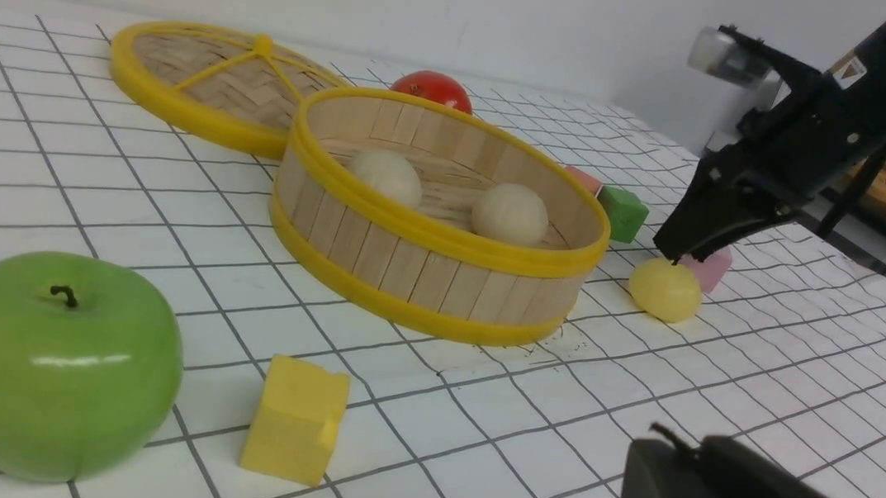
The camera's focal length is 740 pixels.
What's the real length of the yellow cube at pixel (x=290, y=444), longest dimension? (in cm)
4.8 cm
Let me check the distance from the green cube at pixel (x=624, y=207) to the green apple at pixel (x=59, y=339). (in cm)
50.8 cm
Does the yellow cube at pixel (x=290, y=444) fit in 2.2 cm of space side to side?
no
For my depth test, please say which of the yellow cube at pixel (x=290, y=444) and the green cube at pixel (x=624, y=207) is the farther object.
the green cube
